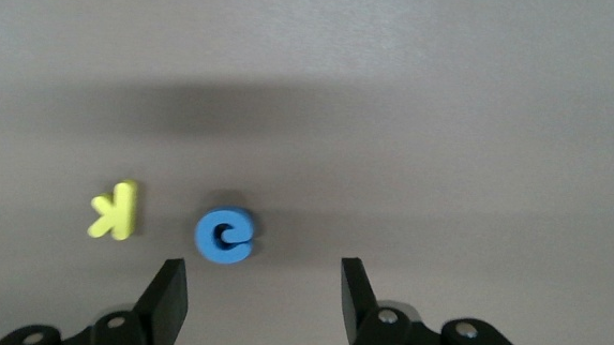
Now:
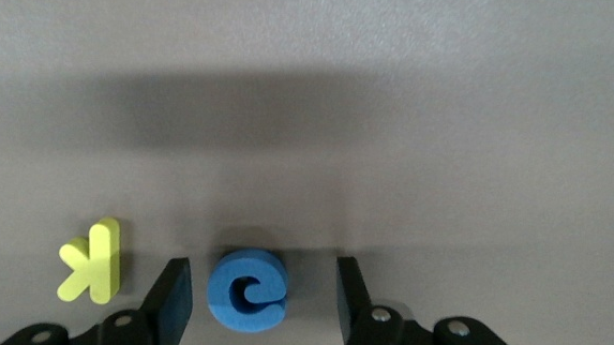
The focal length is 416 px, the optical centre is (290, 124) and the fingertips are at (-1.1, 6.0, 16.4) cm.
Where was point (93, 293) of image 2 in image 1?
[115, 232]
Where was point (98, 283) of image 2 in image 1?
[119, 225]
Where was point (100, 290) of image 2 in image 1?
[120, 231]
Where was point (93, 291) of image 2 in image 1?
[115, 231]
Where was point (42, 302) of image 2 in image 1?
[75, 238]
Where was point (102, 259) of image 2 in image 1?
[124, 208]
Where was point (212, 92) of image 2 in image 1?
[212, 96]
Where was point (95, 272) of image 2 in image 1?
[118, 217]
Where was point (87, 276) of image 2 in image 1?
[111, 220]
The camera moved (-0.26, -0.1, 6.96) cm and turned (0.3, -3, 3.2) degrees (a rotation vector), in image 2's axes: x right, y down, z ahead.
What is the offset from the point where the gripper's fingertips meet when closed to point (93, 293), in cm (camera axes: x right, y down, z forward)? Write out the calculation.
Same point in image 1: (115, 232)
Lens distortion: small
Corrected for the turn = (115, 232) rotated by (-0.3, 3, -3.2) degrees = (146, 241)
Shift in x = 146 - 93 = 53 px
Pixels from centre = 146 - 290 = -144 px
Depth = (focal length * move right - pixels from centre * move ahead) / shift = (416 * (-0.26) - (-144) * 6.96) / 53 = (-108.16 - (-1002.24)) / 53 = 894.08 / 53 = 16.9 cm
Right of the camera = (x - centre x) * depth / focal length = (93 - 290) * 16.9 / 416 = -8.0 cm
Down from the camera = (y - centre y) * depth / focal length = (293 - 124) * 16.9 / 416 = 6.9 cm
From the fingertips = (right, down, depth) - fingertips = (-8.0, 6.9, 16.9) - (-1.1, 6.0, 16.4) = (-6.9, 0.9, 0.5) cm
Is that point where the fingertips would close? no
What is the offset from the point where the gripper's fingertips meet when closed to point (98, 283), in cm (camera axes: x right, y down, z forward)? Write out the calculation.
Same point in image 1: (119, 225)
Lens distortion: small
Corrected for the turn = (119, 225) rotated by (-0.3, 3, -3.2) degrees = (150, 234)
Shift in x = 150 - 98 = 52 px
Pixels from centre = 150 - 290 = -140 px
Depth = (focal length * move right - pixels from centre * move ahead) / shift = (416 * (-0.26) - (-140) * 6.96) / 52 = (-108.16 - (-974.4)) / 52 = 866.24 / 52 = 16.7 cm
Right of the camera = (x - centre x) * depth / focal length = (98 - 290) * 16.7 / 416 = -7.7 cm
Down from the camera = (y - centre y) * depth / focal length = (283 - 124) * 16.7 / 416 = 6.4 cm
From the fingertips = (right, down, depth) - fingertips = (-7.7, 6.4, 16.7) - (-1.1, 6.0, 16.4) = (-6.6, 0.4, 0.3) cm
Is that point where the fingertips would close? no
